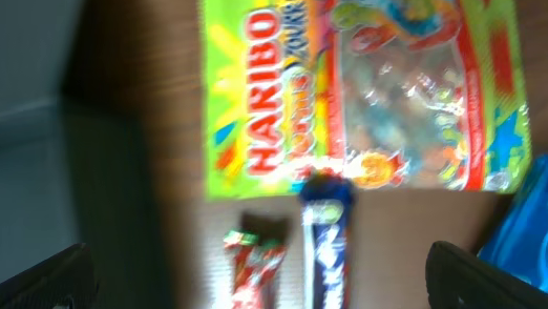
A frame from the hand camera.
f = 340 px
Which sits in front relative to the camera, the green Haribo bag at 363,83 or the spot at pixel 38,93? Reply in plain English. Answer: The spot at pixel 38,93, it seems.
Quick one: depth of the red-green bar at 253,273? Reply in plain English. Answer: Estimated at 211 mm.
Guess how far the dark blue bar at 327,263 is from the lens. Reply in plain English. Answer: Close to 198 mm.
How far away does the spot at pixel 322,45 sit from the point where this was shot? Reply in plain English. Answer: Somewhere near 208 mm.
i need the depth for the spot at pixel 403,193
Reply in plain English. Answer: Around 218 mm.
From the camera's point of view, is the spot at pixel 207,105 more than 410 mm away? Return a boolean. Answer: False
What's the camera depth reading for the spot at pixel 141,290? Reply in plain English. Answer: Close to 213 mm.
Find the depth of the spot at pixel 258,14. Reply in plain English. Answer: It's roughly 218 mm from the lens.
